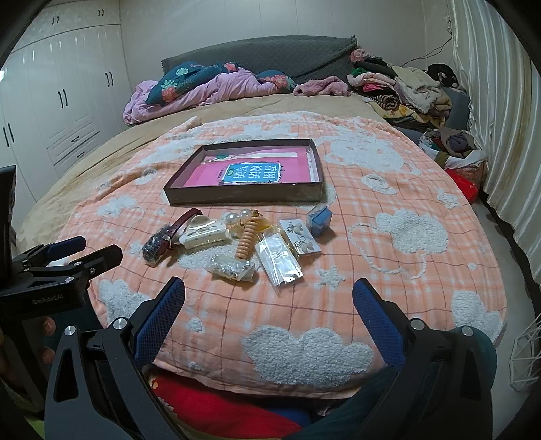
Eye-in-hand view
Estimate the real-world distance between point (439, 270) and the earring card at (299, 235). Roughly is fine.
23 cm
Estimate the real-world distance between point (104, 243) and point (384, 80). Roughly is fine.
195 cm
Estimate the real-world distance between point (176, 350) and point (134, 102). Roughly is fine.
197 cm
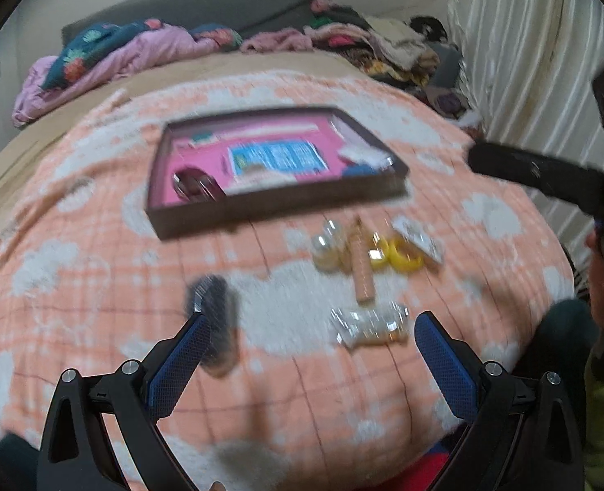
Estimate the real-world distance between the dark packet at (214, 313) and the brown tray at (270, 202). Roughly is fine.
12 cm
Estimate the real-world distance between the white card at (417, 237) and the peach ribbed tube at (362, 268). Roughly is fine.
7 cm
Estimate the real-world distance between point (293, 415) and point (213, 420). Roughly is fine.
6 cm
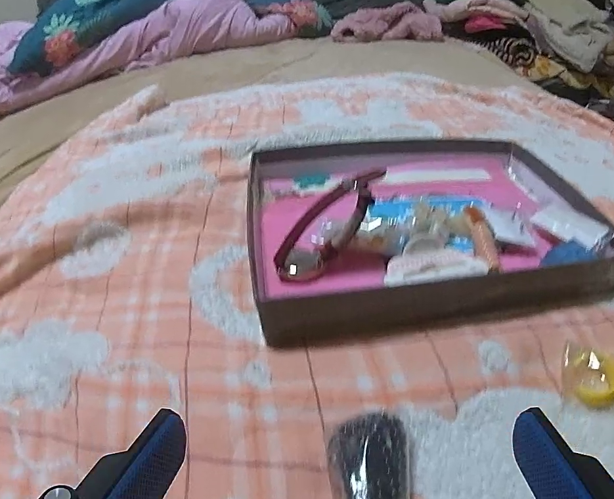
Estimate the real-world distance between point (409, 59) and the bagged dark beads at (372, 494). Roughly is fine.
112 cm
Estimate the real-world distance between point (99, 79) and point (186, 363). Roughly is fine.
142 cm
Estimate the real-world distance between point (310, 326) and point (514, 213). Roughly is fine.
25 cm
